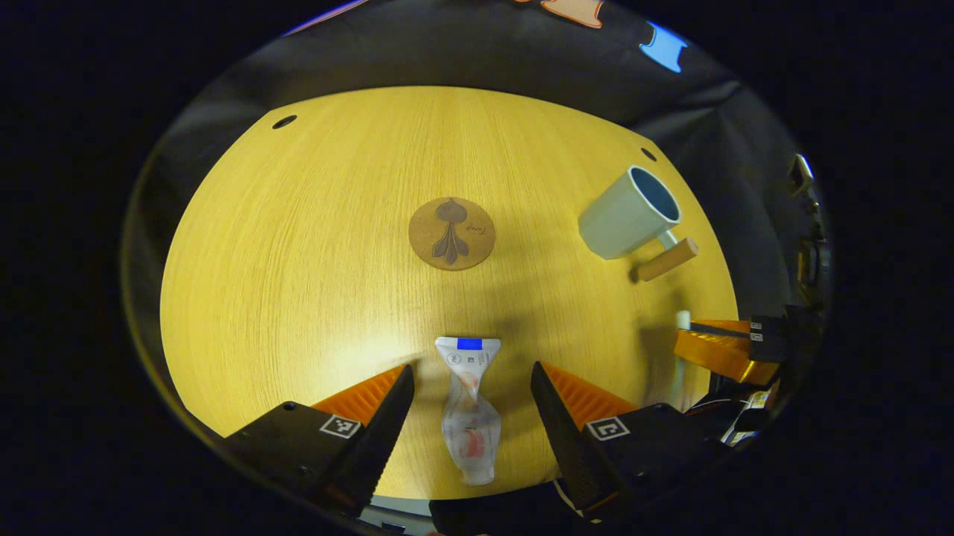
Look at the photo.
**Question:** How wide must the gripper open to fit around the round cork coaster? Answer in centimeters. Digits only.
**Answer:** 8.4

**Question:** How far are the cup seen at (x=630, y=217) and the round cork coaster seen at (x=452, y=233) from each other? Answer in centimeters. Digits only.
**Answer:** 17.1

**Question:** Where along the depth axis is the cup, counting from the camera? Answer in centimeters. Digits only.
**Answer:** 18.2

